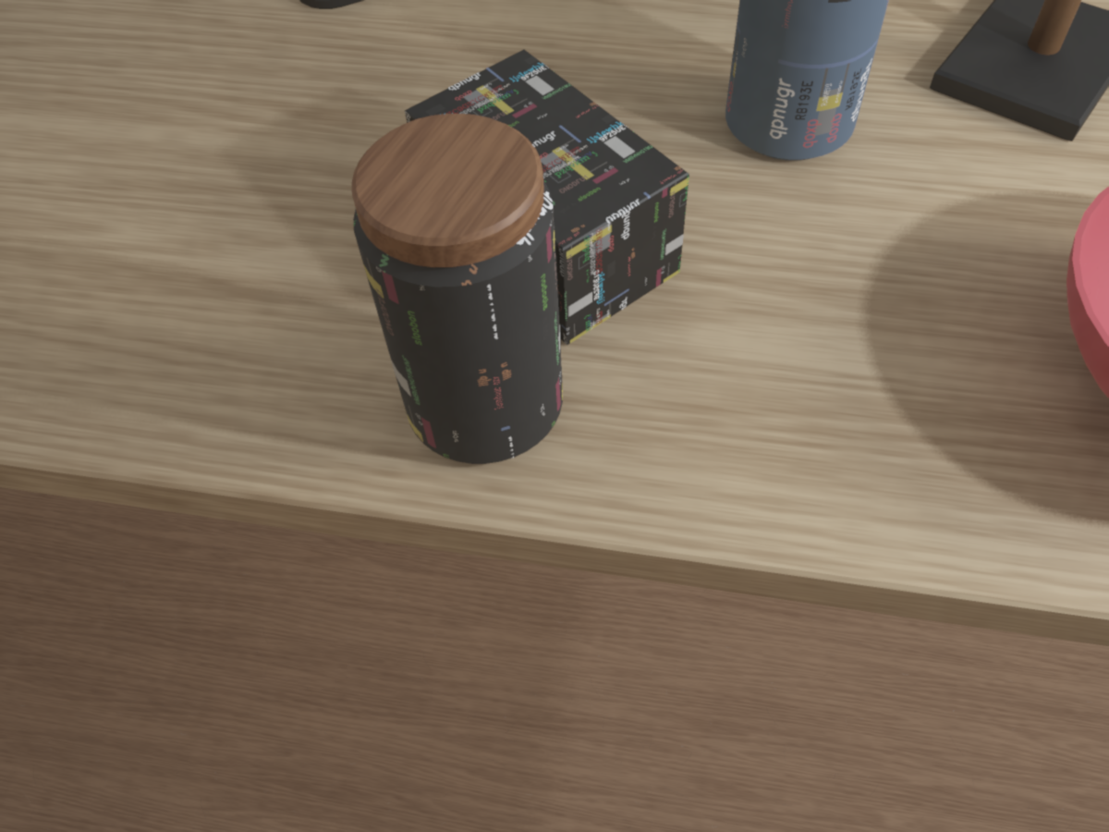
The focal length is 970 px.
Can I get the width of the jar at x=464, y=282? Approximately 74 mm.
I'm curious how long the jar at x=464, y=282 is. Approximately 158 mm.
From the camera, how far is the jar at x=464, y=282? Approximately 357 mm.
